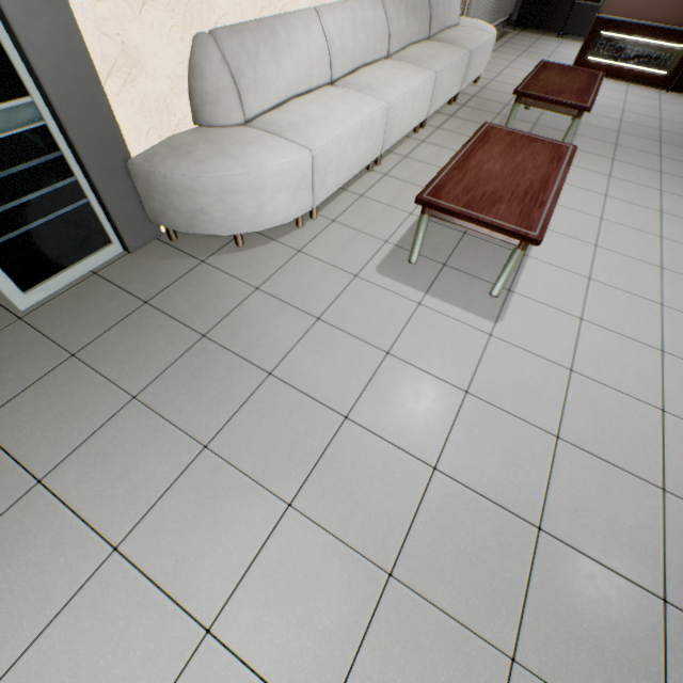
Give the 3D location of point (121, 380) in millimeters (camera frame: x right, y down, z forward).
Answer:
(-1197, 212, 1855)

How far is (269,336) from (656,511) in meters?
2.15

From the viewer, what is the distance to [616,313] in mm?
2408

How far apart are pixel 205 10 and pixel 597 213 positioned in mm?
3577

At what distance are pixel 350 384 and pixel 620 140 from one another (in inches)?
203

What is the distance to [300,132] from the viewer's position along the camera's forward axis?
248 cm

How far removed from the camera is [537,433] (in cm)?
181

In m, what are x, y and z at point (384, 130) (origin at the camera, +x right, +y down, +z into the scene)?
(0.41, -1.99, 3.22)

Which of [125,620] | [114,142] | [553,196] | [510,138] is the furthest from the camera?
[510,138]

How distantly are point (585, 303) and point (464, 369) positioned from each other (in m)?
1.18

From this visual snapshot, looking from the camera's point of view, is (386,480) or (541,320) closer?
(386,480)

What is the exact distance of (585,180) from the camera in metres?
3.63

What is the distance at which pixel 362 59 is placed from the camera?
343cm

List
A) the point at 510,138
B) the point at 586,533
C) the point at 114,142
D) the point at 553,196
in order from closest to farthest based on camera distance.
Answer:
1. the point at 586,533
2. the point at 114,142
3. the point at 553,196
4. the point at 510,138

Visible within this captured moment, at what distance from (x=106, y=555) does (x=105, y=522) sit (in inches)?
5.1

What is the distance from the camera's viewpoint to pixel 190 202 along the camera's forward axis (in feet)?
7.28

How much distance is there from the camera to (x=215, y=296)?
2.28 m

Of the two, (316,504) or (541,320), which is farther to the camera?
(541,320)

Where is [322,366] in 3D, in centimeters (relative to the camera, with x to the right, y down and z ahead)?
(-11, 15, 199)

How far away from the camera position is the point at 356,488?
5.20 feet

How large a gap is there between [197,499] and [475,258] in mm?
2470

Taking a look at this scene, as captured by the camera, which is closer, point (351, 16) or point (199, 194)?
point (199, 194)

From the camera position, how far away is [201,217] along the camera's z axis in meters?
2.30
